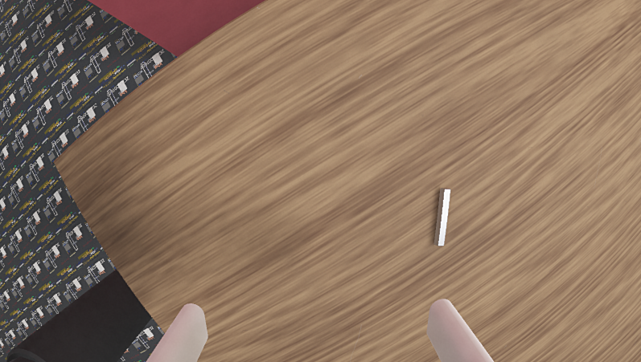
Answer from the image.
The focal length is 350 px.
<question>Determine whether the point at column 45, row 110 or the point at column 118, row 257 is closer to the camera.</question>
<answer>the point at column 118, row 257</answer>
<question>what is distance of the point at column 416, row 113 to the camera
In inches, please. Round it. Say it as you would aloud.</question>
<answer>nine inches</answer>
<question>What distance separates the point at column 352, row 181 from the camera (inches)? Round it. Say it as you would aloud.</question>
<answer>nine inches</answer>
<question>Let me know the depth of the point at column 391, row 238. In inches, please. Round it. Say it as you would aloud.</question>
<answer>nine inches</answer>
